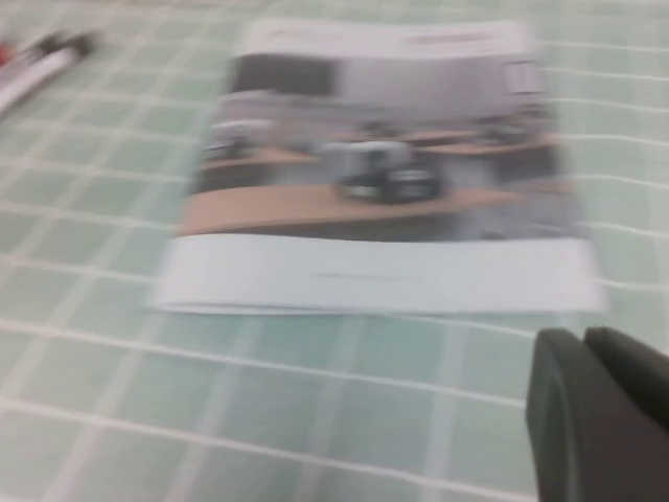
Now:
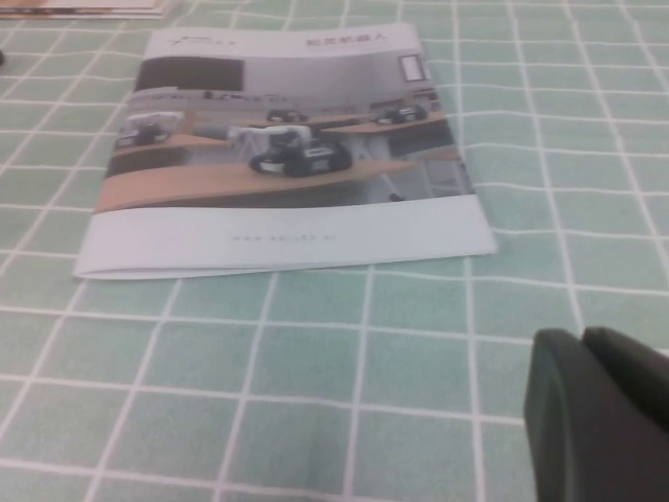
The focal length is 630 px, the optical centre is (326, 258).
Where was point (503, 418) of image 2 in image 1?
out of view
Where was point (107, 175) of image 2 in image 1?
[191, 190]
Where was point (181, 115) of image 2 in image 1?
[273, 124]
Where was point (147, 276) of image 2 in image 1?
[224, 309]
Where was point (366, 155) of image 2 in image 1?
[464, 182]
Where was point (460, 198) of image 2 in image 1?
[566, 241]
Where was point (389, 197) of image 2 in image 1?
[486, 234]
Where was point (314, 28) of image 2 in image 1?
[413, 24]
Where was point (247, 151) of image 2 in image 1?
[338, 170]
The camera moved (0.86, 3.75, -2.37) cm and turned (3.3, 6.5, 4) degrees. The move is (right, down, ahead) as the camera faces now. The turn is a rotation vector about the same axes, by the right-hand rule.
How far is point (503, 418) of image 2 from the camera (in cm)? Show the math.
In image 1: out of view, so can't triangulate
Estimated depth ≈ 25.2 cm
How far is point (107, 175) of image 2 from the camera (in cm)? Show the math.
In image 1: (191, 190)
Lens distortion: small
With the camera's turn undone = (191, 190) rotated by (-3.3, -6.5, -4) degrees = (112, 237)
Parallax in y = 237 − 175 = 62 px
Pixels from centre = 237 − 258 = -21 px
Depth = (focal length × move down − pixels from centre × move ahead) ÷ parallax = (630 × 3.75 − (-21) × (-2.37)) ÷ 62 = (2362.5 − 49.77) ÷ 62 = 2312.73 ÷ 62 = 37.3 cm
